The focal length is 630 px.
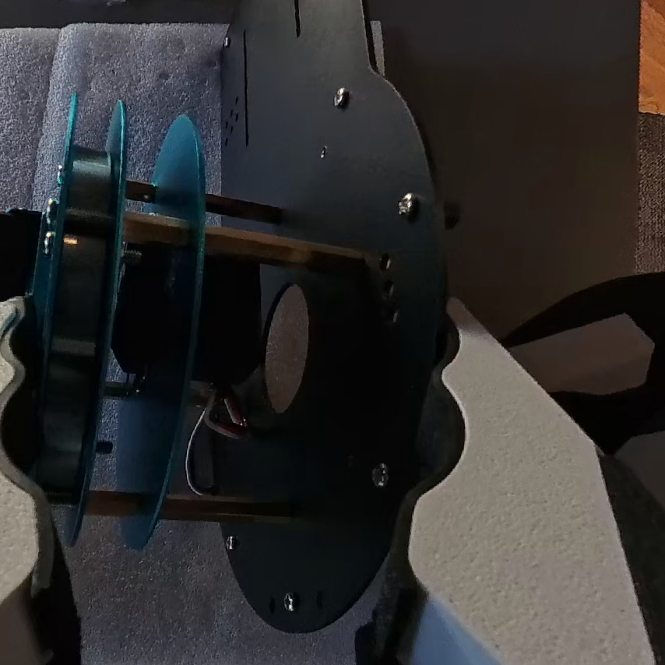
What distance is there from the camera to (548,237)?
0.307 m

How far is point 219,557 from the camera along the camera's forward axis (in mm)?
235

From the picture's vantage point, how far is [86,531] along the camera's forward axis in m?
0.233

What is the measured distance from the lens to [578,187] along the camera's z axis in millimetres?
320

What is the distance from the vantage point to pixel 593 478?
9.0 centimetres

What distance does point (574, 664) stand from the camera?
0.217 feet

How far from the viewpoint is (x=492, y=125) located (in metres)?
0.329

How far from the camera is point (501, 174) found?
1.046 feet

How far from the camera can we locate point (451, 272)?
0.970 ft
